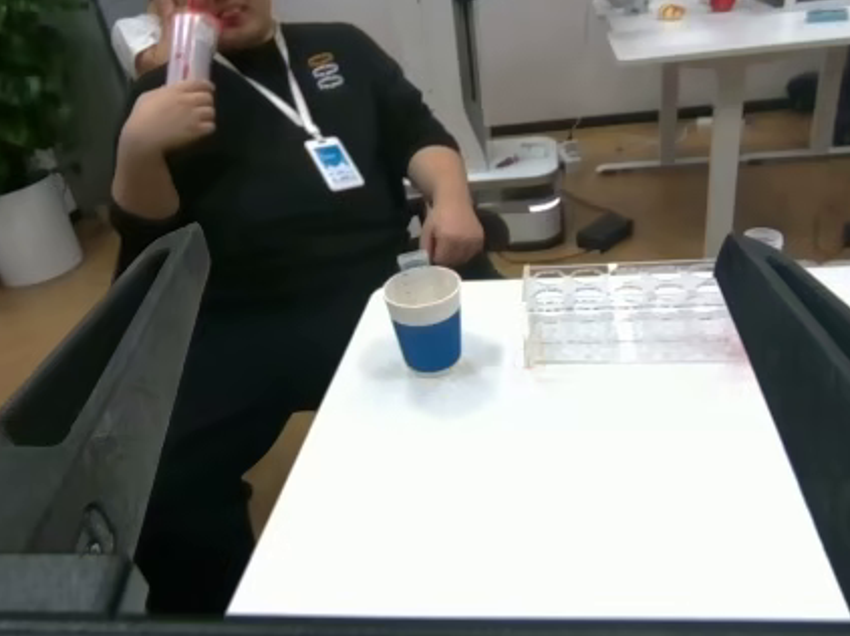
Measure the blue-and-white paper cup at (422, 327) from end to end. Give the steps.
Physical size ~ 10.4 cm
Edges: (422, 268), (422, 373)
Apparent size = 373 - 268 = 105 px
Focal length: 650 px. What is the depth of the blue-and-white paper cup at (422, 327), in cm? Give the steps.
Distance from the camera = focal length * physical size / apparent size = 650 * 10.4 / 105 = 64.4 cm
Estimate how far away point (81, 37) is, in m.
2.790
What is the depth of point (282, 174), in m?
1.086
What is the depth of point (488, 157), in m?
2.333
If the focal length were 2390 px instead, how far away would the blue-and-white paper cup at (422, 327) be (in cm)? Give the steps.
Distance from the camera = focal length * physical size / apparent size = 2390 * 10.4 / 105 = 236.7 cm
